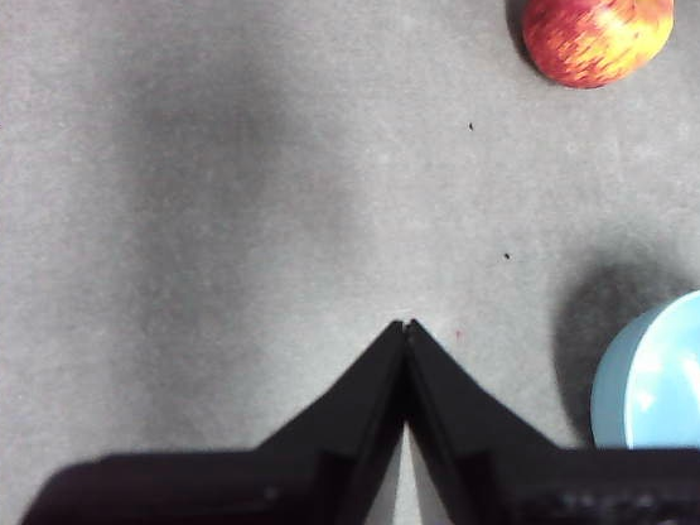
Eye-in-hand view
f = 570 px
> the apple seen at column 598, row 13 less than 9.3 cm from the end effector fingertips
no
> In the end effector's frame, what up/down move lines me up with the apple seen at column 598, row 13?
up by 6.9 cm
